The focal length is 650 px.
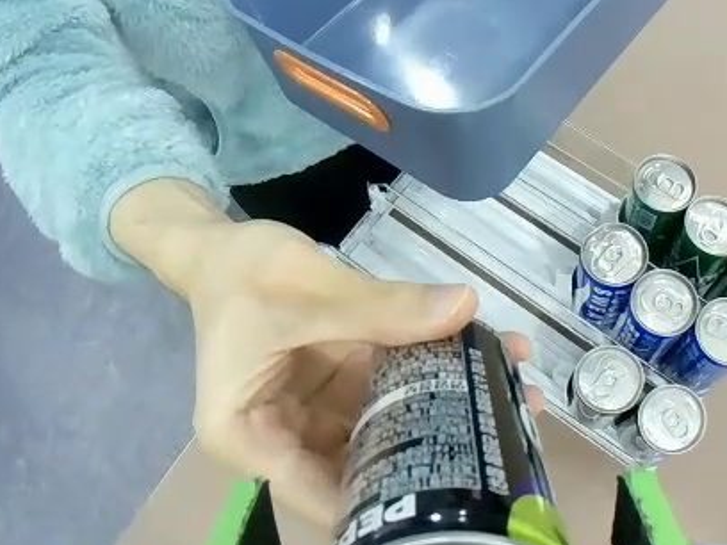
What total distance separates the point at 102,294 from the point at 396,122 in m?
1.69

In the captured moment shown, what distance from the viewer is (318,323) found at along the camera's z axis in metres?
0.20

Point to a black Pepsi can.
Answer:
(446, 524)

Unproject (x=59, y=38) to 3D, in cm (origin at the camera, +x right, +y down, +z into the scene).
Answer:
(-20.0, -15.0, 36.5)

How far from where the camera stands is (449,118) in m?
0.28

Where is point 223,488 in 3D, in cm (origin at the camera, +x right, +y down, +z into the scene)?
(-14.5, 21.5, 61.2)

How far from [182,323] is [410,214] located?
1197mm

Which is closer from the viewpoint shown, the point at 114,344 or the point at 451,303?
the point at 451,303

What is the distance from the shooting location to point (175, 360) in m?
1.67

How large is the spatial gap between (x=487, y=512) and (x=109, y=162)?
0.867 feet

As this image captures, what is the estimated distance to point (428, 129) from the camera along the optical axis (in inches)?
11.84

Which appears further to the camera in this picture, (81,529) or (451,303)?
(81,529)

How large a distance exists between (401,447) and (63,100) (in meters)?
0.31

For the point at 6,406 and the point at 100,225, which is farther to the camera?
the point at 6,406

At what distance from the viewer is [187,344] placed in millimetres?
1678

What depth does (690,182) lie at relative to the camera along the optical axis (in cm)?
45.7

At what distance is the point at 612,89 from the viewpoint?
654 mm

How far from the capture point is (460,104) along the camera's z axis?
391 millimetres
